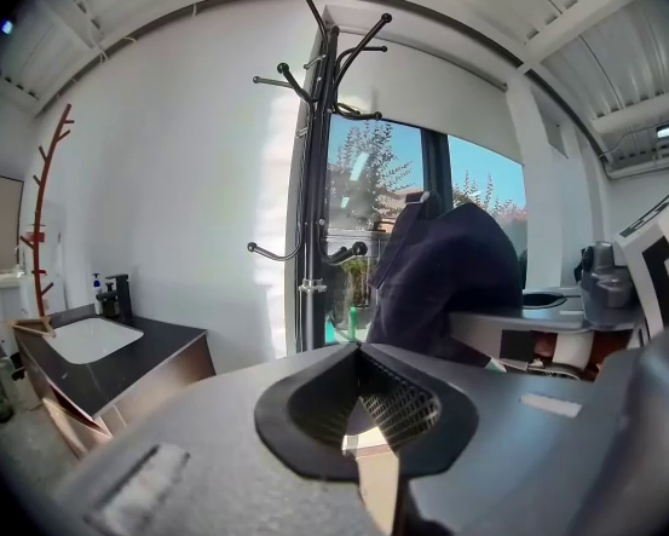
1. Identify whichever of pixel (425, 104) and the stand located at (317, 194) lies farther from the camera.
pixel (425, 104)
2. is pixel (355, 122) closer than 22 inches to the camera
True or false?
false
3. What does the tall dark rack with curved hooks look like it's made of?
Dark metal
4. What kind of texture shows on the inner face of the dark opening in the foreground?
A mesh-like grid
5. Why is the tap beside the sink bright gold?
It isn't gold; it's black.
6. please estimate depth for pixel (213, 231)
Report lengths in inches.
roughly 21.7 inches
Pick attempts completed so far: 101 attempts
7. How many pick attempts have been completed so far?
So far, 101 pick attempts have been completed.
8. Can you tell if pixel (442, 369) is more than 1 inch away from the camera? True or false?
true
